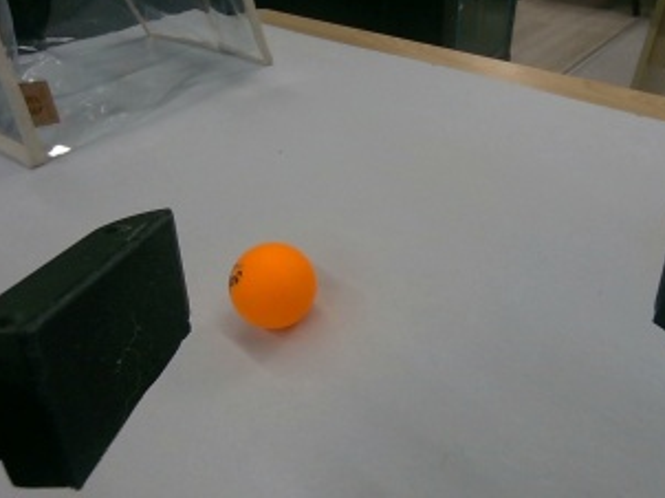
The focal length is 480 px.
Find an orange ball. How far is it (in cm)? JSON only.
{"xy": [271, 280], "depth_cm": 21.0}
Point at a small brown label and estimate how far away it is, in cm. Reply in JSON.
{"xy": [36, 91], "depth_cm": 33.9}
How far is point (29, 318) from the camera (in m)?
0.06
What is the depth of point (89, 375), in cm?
6.3
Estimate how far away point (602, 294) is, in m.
0.24
